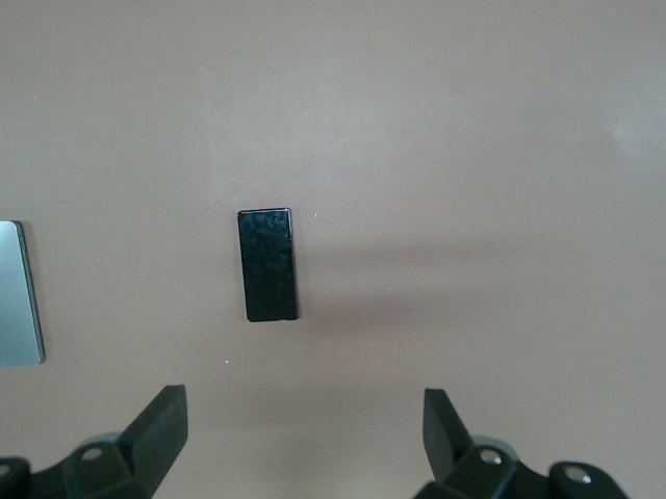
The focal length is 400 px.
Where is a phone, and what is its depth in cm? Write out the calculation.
Position in the image: (264, 229)
Endpoints: (263, 209), (272, 321)
Size in the image = sqrt((272 - 263)^2 + (321 - 209)^2) = 112 px
Physical size ≈ 15.6 cm
Distance from the camera = focal length * physical size / size in the image = 400 * 15.6 / 112 = 55.7 cm
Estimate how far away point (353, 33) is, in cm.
51.0
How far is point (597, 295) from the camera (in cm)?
56.4
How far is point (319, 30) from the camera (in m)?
0.510
